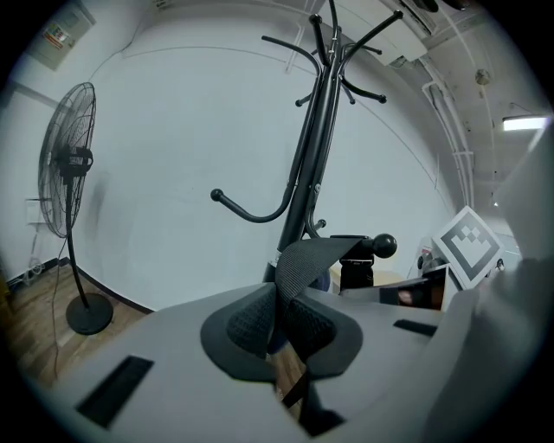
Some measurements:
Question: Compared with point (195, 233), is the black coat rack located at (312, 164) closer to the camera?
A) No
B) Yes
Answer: B

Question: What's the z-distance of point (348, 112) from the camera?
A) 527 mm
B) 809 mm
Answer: B

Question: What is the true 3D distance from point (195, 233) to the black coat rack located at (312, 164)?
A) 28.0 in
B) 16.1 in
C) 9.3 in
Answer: A

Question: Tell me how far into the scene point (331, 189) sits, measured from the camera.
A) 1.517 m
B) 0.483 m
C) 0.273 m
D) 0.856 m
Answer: D

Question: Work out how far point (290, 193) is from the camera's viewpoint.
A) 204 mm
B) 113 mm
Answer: A

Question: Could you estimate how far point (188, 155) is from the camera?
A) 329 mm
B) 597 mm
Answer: B

